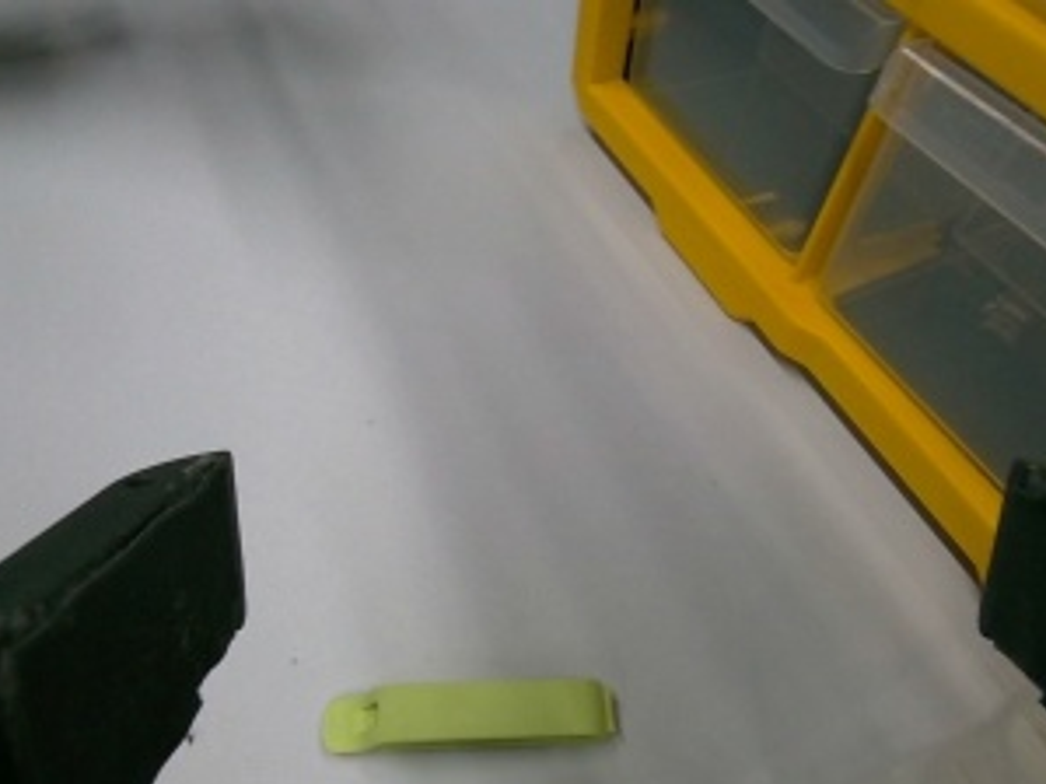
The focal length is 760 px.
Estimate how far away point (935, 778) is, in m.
0.180
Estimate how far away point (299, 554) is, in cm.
20.4
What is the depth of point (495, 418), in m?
0.233
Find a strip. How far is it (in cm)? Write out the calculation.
Pixel: (470, 715)
Endpoints: (322, 722), (618, 705)
Apparent size = √((618 - 322)² + (722 - 705)²) = 296 px
Real size ≈ 7.0 cm
Depth = focal length × real size / apparent size = 760 × 7.0 / 296 = 18.0 cm
